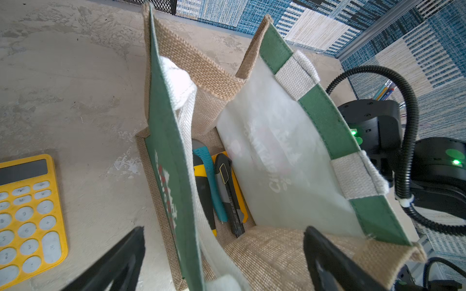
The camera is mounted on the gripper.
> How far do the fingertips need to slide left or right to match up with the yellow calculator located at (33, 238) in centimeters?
24.0 to the left
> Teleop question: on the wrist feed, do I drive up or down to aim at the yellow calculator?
down
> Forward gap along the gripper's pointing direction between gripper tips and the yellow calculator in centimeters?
6.8
